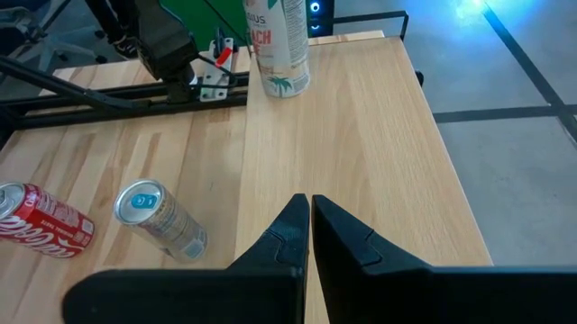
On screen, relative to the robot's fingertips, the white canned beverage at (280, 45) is higher.
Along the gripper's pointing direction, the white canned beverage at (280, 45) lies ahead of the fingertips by 21.5 centimetres.
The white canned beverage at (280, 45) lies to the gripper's left.
